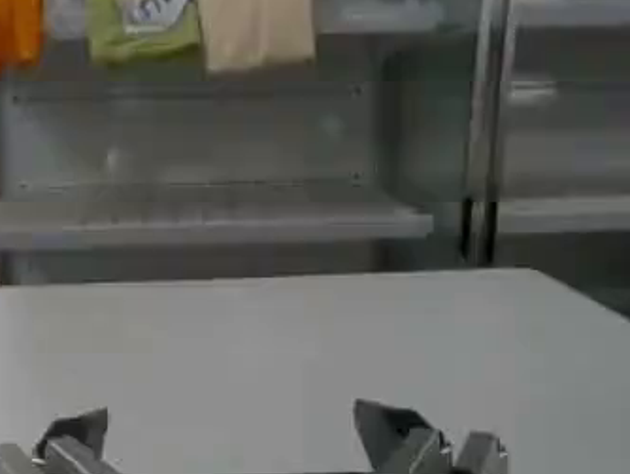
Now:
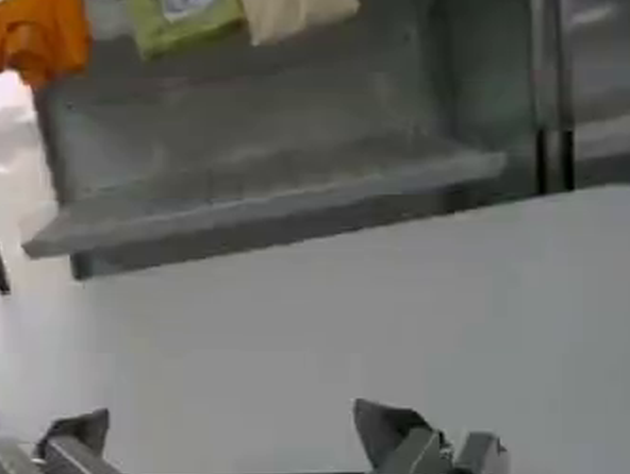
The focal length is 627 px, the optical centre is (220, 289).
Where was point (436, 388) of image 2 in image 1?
[321, 457]
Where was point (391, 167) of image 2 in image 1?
[326, 212]
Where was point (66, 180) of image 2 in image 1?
[1, 173]
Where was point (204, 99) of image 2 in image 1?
[155, 114]
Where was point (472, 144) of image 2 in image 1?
[406, 202]
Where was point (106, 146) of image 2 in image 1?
[48, 145]
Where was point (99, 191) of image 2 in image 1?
[34, 190]
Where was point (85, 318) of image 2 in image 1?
out of view
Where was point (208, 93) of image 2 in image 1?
[159, 110]
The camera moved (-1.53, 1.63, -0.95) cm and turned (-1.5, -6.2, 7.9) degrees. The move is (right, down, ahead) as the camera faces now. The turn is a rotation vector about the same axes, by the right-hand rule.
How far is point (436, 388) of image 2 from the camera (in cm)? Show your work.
Same point in image 1: (321, 457)
Lens distortion: small
Corrected for the turn = (321, 457) rotated by (1.5, 6.2, -7.9) degrees = (413, 423)
Shift in y = 423 - 388 = 35 px
Pixels from centre = 423 - 289 = 134 px
Depth = (focal length * move down - pixels from centre * move ahead) / shift = (627 * 1.63 - 134 * (-0.95)) / 35 = (1022.01 - (-127.3)) / 35 = 1149.31 / 35 = 32.8 cm
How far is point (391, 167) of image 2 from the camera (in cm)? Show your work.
Same point in image 1: (326, 212)
Lens distortion: small
Corrected for the turn = (326, 212) rotated by (1.5, 6.2, -7.9) degrees = (385, 174)
Shift in y = 174 - 167 = 7 px, too small to triangulate
Depth by eye ≈ 118.6 cm
